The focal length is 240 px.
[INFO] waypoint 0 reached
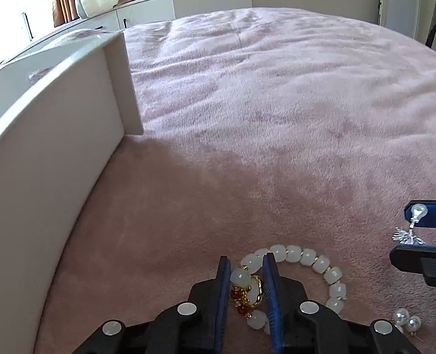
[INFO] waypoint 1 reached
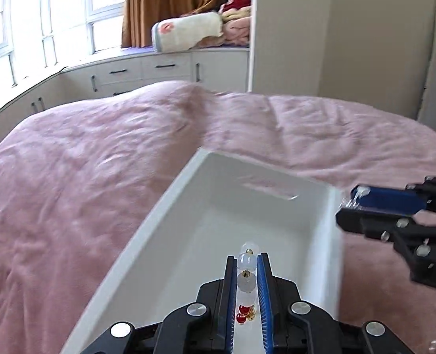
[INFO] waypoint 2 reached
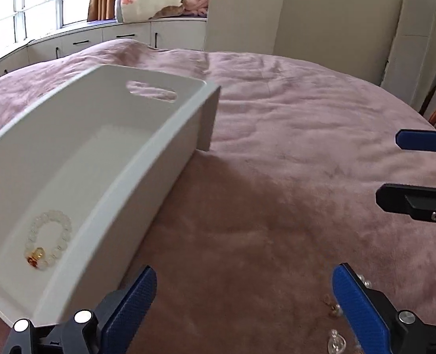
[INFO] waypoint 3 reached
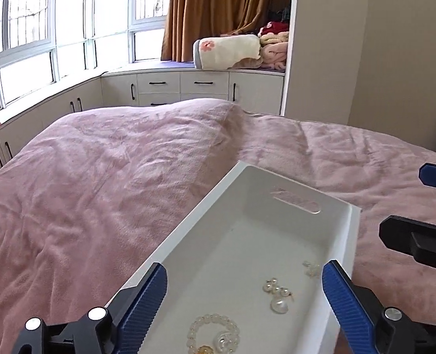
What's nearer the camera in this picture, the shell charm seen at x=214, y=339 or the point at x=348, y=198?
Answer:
The shell charm seen at x=214, y=339 is in front.
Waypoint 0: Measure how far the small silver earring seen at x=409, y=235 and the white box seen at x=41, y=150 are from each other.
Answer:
Close to 20.9 cm.
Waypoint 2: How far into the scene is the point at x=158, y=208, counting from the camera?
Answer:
Close to 24.9 cm.
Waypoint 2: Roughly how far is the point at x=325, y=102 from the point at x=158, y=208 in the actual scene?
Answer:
That's roughly 46.4 cm.
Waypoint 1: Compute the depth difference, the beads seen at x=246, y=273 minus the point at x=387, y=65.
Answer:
-102.0 cm, approximately.
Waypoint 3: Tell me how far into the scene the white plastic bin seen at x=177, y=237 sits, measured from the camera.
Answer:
Roughly 23.1 cm.
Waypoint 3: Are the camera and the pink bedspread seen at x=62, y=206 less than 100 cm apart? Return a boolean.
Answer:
true
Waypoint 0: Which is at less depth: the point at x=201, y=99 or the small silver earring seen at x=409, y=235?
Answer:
The small silver earring seen at x=409, y=235 is the nearer one.
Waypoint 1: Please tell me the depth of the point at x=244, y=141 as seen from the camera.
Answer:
I'd estimate 51.3 cm.
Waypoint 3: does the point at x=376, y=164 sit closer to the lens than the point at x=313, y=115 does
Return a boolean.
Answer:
true
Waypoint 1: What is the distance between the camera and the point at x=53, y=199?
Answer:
Depth: 40.7 cm.
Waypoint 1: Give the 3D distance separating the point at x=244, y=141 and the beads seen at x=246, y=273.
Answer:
Looks like 42.7 cm.
